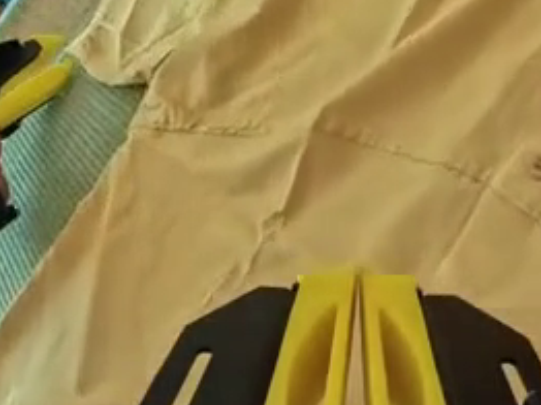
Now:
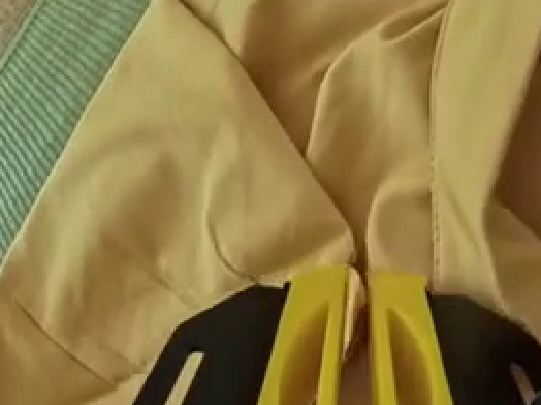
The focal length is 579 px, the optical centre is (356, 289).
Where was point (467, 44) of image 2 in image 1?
out of view
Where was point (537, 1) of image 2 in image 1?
out of view
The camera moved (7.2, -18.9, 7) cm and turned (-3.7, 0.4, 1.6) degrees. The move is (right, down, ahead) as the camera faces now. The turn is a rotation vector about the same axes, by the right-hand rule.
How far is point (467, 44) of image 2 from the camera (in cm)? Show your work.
Same point in image 1: out of view, so can't triangulate
Estimated depth ≈ 15.0 cm
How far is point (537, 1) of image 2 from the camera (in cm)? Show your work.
Same point in image 1: out of view, so can't triangulate
Estimated depth ≈ 13.4 cm
